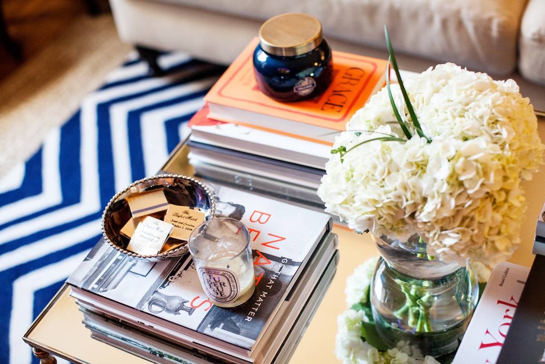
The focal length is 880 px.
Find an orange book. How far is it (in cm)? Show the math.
Position in the image: (296, 114)
Endpoints: (209, 104), (382, 85)
Apparent size = √((382 - 209)² + (104 - 85)²) = 174 px
Actual size ≈ 24.8 cm
Distance = focal length × actual size / apparent size = 880 × 24.8 / 174 = 125.4 cm
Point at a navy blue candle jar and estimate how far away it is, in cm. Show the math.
Position in the image: (292, 58)
Endpoints: (289, 13), (294, 100)
Apparent size = √((294 - 289)² + (100 - 13)²) = 87 px
Actual size ≈ 11.8 cm
Distance = focal length × actual size / apparent size = 880 × 11.8 / 87 = 119.4 cm
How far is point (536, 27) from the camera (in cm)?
136.6
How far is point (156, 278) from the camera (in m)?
1.05
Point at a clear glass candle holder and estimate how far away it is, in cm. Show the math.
Position in the image: (223, 260)
Endpoints: (213, 218), (234, 305)
Apparent size = √((234 - 213)² + (305 - 218)²) = 89 px
Actual size ≈ 10.3 cm
Distance = focal length × actual size / apparent size = 880 × 10.3 / 89 = 101.8 cm
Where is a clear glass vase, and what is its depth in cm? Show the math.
Position in the image: (420, 297)
Endpoints: (374, 237), (458, 345)
Apparent size = √((458 - 374)² + (345 - 237)²) = 137 px
Actual size ≈ 15.9 cm
Distance = focal length × actual size / apparent size = 880 × 15.9 / 137 = 102.1 cm
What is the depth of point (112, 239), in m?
1.10
